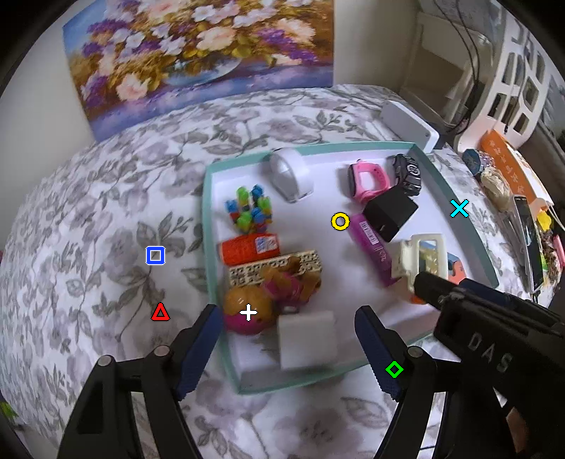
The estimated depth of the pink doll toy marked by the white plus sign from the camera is 0.145 metres.
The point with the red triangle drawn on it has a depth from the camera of 0.180 metres.
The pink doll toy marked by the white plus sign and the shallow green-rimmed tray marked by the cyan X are 0.270 metres apart.
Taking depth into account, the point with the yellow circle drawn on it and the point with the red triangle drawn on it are 0.203 metres apart.
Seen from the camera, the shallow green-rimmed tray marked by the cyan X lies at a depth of 0.206 metres.
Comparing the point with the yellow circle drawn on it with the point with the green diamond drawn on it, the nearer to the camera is the point with the green diamond drawn on it.
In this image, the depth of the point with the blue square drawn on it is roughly 0.206 metres.
